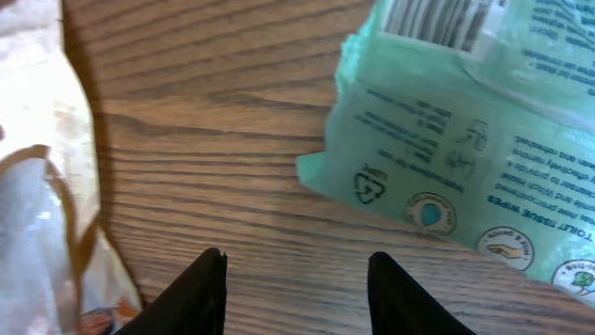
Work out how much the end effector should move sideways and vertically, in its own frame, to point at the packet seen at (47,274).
left 4.2 inches, down 1.5 inches
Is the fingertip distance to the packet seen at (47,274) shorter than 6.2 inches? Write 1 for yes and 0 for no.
1
